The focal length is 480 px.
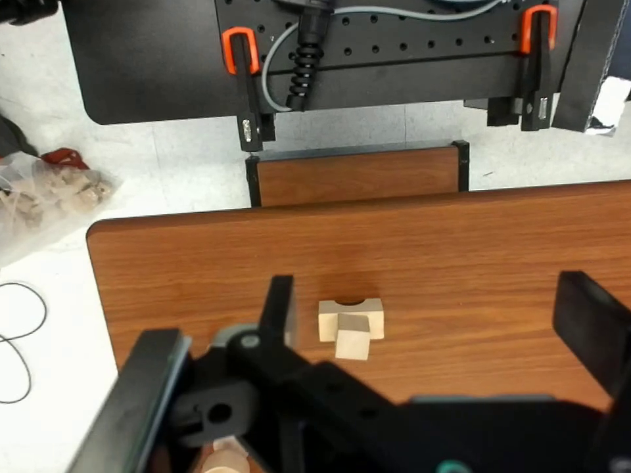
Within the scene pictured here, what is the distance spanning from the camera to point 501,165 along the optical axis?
117.7 cm

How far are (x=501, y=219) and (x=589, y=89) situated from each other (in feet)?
0.464

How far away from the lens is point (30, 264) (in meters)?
1.316

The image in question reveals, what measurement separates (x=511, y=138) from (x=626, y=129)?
282 mm

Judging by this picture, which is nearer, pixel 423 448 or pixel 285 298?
pixel 423 448

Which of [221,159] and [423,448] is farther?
[221,159]

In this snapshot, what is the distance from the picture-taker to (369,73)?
441 millimetres

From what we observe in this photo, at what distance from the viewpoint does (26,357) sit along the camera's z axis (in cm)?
141.0

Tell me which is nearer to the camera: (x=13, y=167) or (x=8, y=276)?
(x=13, y=167)

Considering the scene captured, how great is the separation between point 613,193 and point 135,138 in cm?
106.1

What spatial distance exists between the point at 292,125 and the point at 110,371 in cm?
87.5

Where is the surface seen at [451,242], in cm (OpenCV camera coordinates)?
(12.9, 0.5, 45.1)

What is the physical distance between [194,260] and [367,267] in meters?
0.166

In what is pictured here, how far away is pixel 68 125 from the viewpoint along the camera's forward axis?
3.905ft

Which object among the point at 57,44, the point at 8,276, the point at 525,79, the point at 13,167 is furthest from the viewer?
the point at 8,276

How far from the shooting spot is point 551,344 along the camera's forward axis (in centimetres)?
48.0

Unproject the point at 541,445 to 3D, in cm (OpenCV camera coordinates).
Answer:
(4.0, 3.7, 8.3)

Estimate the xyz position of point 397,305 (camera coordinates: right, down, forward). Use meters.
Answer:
(0.082, 0.068, 0.474)

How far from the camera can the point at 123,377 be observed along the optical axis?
0.102m

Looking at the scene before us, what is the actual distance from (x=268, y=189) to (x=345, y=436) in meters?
1.057

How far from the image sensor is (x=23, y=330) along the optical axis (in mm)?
1381

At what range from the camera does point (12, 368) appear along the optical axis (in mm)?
1423

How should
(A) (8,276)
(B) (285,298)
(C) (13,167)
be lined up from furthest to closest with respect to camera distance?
1. (A) (8,276)
2. (C) (13,167)
3. (B) (285,298)
